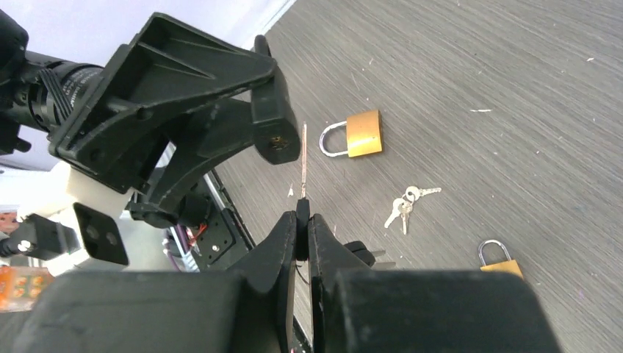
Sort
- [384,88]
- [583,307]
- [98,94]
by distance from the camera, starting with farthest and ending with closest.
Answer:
[384,88], [583,307], [98,94]

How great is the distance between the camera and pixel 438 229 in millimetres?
393

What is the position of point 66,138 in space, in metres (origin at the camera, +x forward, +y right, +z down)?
(0.161, -0.124, -0.021)

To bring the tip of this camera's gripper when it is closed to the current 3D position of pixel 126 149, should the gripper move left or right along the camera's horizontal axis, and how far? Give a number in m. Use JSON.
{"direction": "left", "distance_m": 0.101}

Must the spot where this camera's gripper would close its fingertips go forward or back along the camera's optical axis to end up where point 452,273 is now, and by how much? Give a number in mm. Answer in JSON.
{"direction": "back", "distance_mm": 115}

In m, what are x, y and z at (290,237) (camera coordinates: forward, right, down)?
(0.108, -0.006, 0.019)

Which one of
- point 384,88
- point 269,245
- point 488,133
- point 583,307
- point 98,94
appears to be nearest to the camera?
point 269,245

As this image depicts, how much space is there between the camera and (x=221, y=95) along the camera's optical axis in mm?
185

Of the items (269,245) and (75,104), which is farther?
(75,104)

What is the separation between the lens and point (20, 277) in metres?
0.622

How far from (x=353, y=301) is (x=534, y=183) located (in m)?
0.413

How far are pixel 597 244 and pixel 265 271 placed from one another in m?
0.389

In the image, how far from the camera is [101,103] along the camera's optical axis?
171mm

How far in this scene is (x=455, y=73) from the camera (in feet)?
1.430

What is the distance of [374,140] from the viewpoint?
448 mm

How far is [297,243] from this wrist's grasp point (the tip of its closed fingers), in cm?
4.7

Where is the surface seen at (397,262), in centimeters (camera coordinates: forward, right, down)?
(40.5, 11.5, 10.5)

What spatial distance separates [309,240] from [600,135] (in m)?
0.401

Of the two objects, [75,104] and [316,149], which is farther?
[316,149]

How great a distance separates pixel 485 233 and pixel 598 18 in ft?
0.941

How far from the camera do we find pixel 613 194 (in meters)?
0.323

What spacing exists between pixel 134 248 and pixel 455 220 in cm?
61.1

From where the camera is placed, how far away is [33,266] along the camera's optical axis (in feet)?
2.141

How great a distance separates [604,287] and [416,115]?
27.7 centimetres

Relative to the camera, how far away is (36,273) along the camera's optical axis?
646mm

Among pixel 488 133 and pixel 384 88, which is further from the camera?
pixel 384 88

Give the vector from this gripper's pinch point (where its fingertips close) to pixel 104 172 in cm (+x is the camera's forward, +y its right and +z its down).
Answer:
(2.7, -11.1, -2.3)
